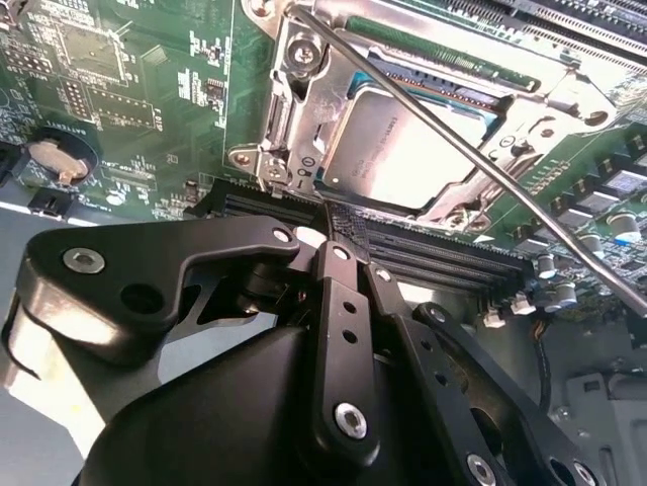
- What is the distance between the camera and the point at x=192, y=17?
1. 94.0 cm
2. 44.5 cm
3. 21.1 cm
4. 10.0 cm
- 4. 10.0 cm
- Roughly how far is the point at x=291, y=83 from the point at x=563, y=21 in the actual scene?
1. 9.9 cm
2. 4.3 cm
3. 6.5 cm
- 3. 6.5 cm
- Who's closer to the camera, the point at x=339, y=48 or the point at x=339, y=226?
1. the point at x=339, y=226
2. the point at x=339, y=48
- 2. the point at x=339, y=48
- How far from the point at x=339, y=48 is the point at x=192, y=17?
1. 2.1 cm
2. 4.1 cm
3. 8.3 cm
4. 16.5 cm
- 2. 4.1 cm
